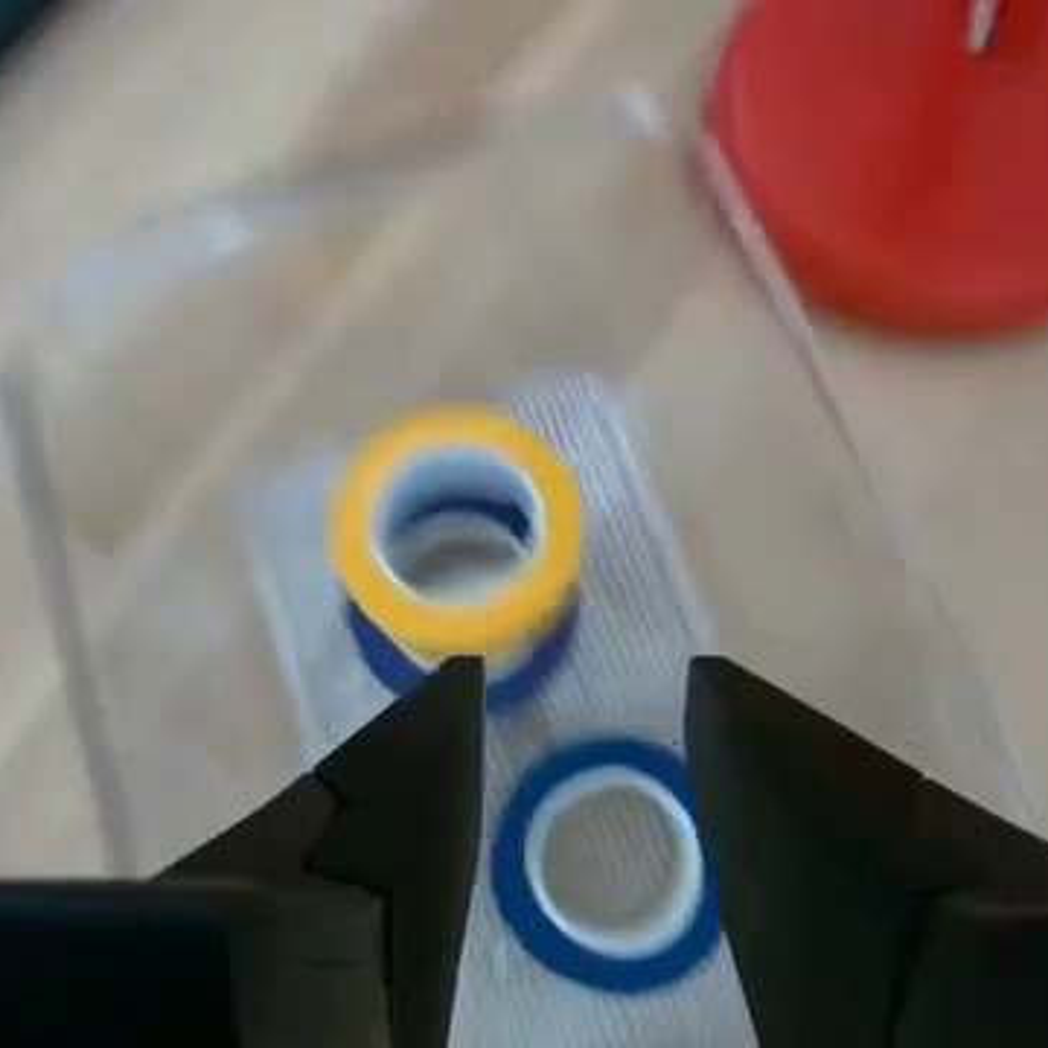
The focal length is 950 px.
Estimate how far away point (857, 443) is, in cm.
29.3
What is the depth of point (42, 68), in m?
0.333
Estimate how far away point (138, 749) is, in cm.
27.5
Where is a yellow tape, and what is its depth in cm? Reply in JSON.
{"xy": [481, 627], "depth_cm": 22.6}
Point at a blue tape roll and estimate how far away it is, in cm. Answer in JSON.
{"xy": [606, 973], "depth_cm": 24.1}
